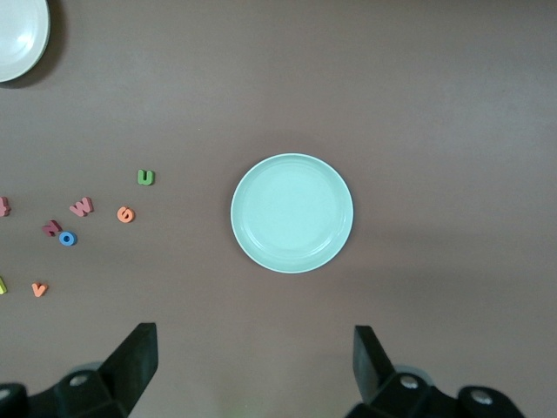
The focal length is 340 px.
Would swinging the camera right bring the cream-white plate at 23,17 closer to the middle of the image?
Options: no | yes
no
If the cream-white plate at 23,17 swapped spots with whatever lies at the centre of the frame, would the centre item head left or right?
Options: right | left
left
